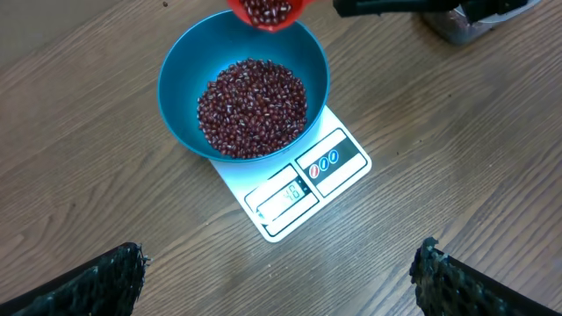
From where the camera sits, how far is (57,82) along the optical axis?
412 millimetres

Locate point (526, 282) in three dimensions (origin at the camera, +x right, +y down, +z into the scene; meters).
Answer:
(0.262, 0.133, 0.303)

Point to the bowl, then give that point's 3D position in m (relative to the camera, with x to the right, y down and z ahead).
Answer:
(180, 70), at (-0.109, -0.094, 0.304)

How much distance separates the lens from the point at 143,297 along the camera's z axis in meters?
0.32

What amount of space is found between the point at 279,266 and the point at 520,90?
1.234 ft

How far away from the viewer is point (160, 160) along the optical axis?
368 mm

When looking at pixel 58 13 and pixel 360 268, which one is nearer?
pixel 360 268

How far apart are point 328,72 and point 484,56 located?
258mm

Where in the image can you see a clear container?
(452, 27)

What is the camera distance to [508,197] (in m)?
0.33

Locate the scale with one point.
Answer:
(303,188)

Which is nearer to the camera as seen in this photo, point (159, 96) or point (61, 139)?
point (159, 96)

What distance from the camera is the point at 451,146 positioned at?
1.145 feet

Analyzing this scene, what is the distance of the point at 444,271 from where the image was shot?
8.1cm

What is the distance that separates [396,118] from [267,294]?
264mm

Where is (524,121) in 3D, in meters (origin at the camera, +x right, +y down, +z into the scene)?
(0.303, -0.047, 0.352)

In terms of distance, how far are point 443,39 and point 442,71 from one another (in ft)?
0.17

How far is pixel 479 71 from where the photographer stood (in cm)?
37.5

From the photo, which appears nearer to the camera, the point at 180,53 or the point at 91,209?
the point at 180,53

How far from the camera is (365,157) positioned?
33.5 centimetres
